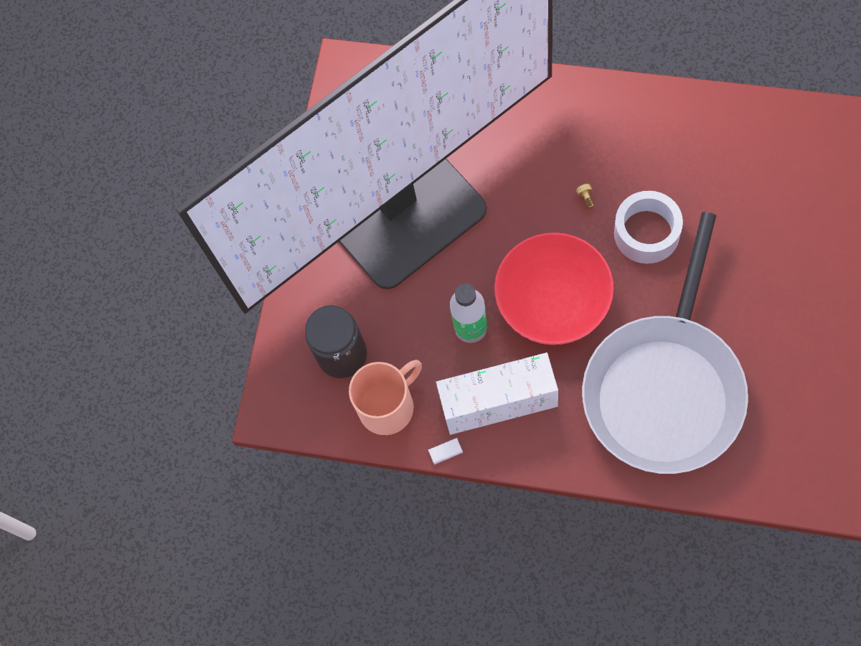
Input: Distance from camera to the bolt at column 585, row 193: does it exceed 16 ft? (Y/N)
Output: N
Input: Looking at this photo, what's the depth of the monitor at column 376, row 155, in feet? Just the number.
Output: 6.1
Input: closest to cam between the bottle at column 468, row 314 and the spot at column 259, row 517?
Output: bottle at column 468, row 314
